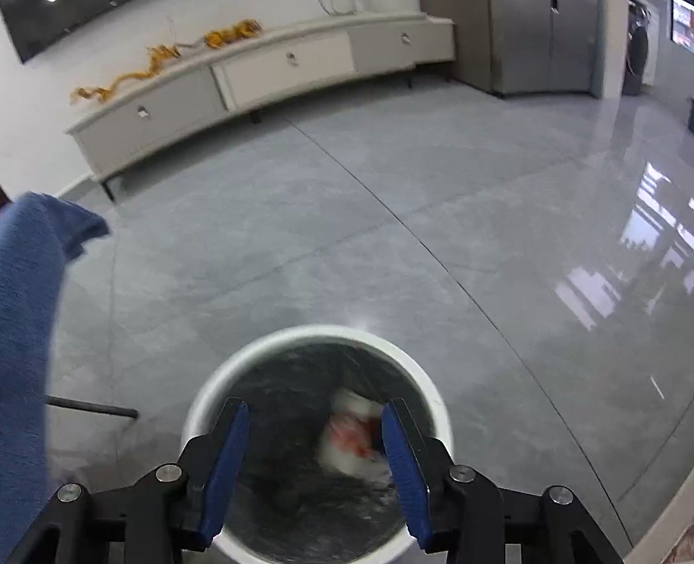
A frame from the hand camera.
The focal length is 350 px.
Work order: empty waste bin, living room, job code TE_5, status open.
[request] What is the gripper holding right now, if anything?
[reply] Nothing that can be seen
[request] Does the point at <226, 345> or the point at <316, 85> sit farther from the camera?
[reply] the point at <316, 85>
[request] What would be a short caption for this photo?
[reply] Gripper above an open bin in a tiled room
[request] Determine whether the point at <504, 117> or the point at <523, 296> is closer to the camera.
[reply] the point at <523, 296>
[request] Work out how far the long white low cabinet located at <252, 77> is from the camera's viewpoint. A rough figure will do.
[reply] roughly 47 inches
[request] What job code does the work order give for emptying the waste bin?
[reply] TE_5
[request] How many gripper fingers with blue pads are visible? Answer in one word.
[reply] Two
